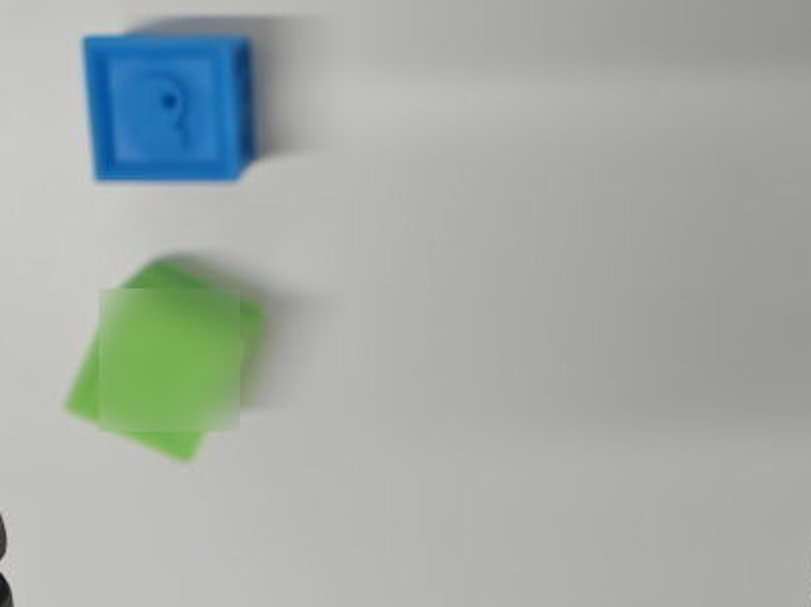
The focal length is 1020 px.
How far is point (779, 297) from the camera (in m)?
0.455
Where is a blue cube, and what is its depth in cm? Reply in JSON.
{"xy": [170, 107], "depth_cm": 38.2}
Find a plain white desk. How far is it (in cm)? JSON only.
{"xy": [680, 287], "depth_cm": 45.3}
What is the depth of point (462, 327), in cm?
45.5
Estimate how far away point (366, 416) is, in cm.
46.3
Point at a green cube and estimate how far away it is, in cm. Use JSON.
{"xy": [168, 357], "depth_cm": 40.2}
